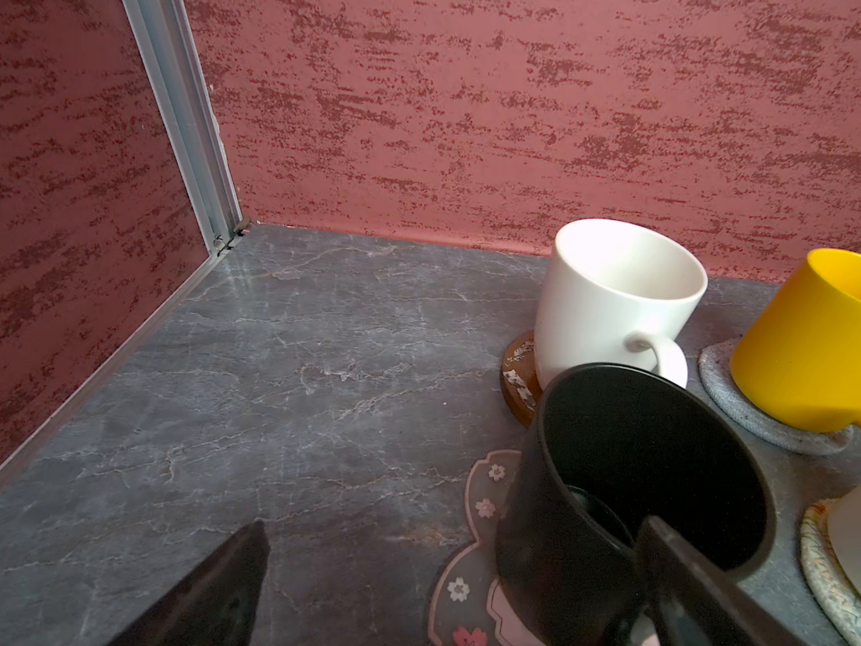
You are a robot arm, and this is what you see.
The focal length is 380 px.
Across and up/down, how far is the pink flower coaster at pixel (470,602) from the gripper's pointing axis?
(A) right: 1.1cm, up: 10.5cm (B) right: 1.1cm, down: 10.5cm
(B) right: 1.1cm, down: 10.5cm
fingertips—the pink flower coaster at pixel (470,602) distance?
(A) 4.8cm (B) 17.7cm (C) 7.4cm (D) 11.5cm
(D) 11.5cm
